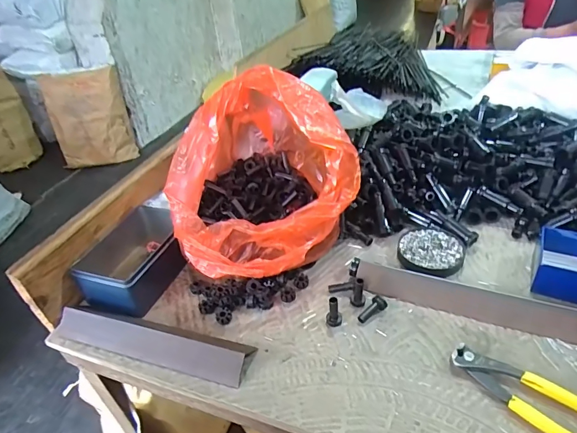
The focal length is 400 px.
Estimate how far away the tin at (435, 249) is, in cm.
54.0
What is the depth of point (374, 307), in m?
0.462
